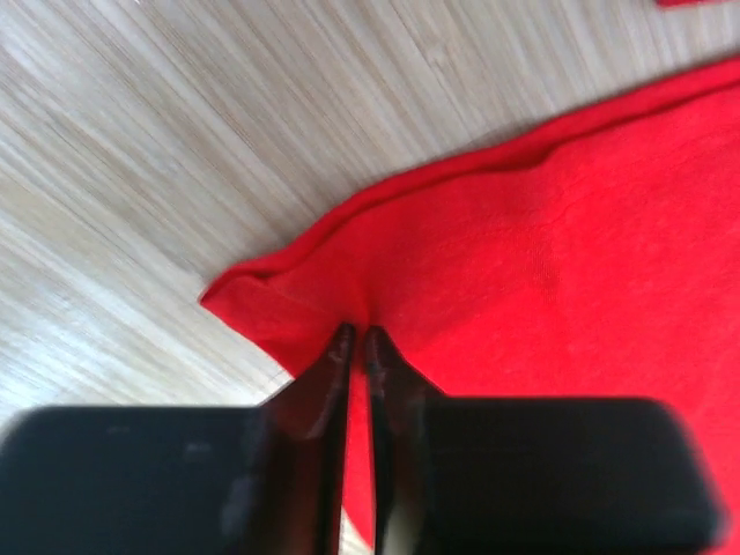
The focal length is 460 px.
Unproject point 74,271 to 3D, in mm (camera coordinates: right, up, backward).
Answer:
(-84, 3, -128)

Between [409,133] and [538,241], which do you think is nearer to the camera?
[409,133]

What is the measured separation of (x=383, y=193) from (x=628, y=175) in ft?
0.241

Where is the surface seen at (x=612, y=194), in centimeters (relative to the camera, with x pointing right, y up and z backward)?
(7.3, 2.6, -13.7)

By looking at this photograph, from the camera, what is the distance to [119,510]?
29 millimetres

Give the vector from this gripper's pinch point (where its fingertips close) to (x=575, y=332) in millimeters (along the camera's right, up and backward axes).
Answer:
(78, -1, -15)

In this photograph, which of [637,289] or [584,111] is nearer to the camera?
[584,111]

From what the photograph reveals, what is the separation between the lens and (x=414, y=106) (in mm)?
117

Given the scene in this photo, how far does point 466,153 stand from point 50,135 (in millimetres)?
106

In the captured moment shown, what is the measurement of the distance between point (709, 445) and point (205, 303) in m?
0.234

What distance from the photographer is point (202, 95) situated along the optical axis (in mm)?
109

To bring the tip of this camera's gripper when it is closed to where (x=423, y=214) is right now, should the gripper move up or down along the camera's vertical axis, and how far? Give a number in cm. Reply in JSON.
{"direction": "up", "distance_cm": 3.7}

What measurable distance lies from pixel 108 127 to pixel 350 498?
16.2 cm

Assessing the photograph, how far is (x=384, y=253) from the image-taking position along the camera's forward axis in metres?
0.137

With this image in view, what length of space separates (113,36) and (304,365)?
0.343ft

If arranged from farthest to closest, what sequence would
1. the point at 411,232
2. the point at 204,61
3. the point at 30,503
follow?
1. the point at 411,232
2. the point at 204,61
3. the point at 30,503

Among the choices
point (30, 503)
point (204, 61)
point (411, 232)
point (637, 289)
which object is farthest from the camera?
point (637, 289)

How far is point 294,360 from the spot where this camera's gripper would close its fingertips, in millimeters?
24

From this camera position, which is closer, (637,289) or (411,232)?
(411,232)

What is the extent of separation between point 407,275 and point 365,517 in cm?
12.1

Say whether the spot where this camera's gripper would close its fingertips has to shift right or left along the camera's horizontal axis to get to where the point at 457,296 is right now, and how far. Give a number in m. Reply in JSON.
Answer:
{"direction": "right", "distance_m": 0.032}

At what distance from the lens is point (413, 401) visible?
0.279 feet

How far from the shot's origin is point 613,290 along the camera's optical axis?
0.157 m

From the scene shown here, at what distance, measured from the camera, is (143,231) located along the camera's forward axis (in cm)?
12.5

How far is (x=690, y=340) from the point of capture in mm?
174

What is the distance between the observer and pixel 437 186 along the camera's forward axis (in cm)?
12.9

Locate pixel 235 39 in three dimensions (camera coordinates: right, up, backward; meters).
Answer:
(-0.031, 0.056, -0.104)
